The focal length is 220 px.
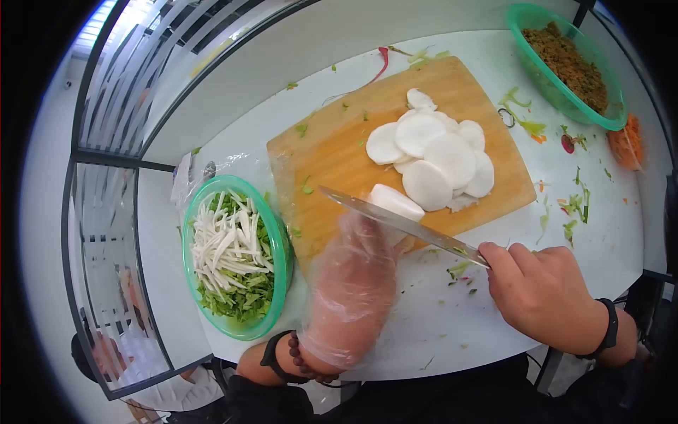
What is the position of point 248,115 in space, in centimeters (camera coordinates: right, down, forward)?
(-19.4, -20.6, 34.2)

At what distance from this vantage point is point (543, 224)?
194mm

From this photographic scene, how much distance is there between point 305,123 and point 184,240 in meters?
0.284

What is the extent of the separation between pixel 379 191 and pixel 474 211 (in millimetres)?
111

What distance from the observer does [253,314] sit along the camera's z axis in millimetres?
271

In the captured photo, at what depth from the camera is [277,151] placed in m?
0.295

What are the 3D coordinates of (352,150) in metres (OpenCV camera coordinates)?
(0.002, -0.091, 0.257)

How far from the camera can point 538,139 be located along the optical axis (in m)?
0.190

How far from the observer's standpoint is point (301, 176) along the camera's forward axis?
0.280m

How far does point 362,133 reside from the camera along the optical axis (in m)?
0.251

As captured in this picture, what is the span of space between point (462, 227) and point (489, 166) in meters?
0.076

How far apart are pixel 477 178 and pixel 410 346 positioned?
22.1cm

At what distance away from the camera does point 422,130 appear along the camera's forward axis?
7.89 inches

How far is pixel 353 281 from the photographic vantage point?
0.571 ft

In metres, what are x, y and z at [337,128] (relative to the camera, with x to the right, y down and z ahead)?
(-0.018, -0.125, 0.263)

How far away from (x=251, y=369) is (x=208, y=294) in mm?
126

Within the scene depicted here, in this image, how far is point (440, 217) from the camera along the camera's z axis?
0.724 ft
